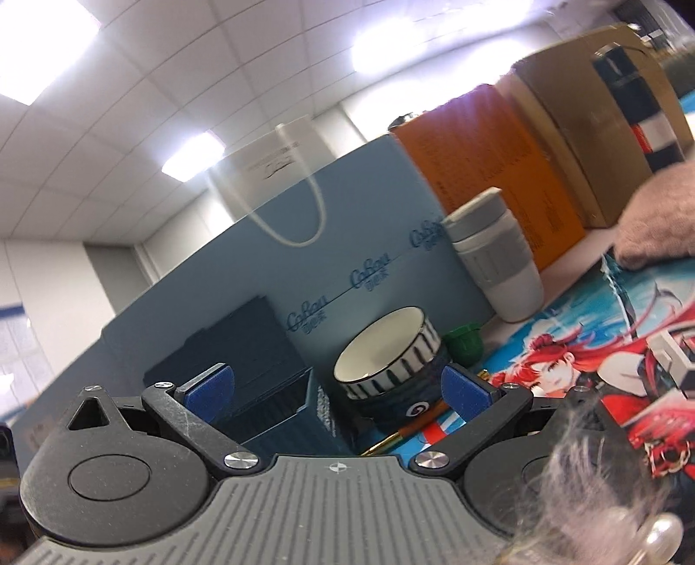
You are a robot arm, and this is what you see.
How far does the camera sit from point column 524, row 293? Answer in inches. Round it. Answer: The camera is 12 in from point column 524, row 293.
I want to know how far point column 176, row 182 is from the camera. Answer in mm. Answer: The camera is 3152 mm from point column 176, row 182.
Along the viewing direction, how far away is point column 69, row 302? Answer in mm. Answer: The depth is 2200 mm.
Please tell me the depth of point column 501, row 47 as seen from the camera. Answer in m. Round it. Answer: Depth: 3.32 m.
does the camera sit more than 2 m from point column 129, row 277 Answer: Yes.
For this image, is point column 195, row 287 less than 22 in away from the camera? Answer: Yes.
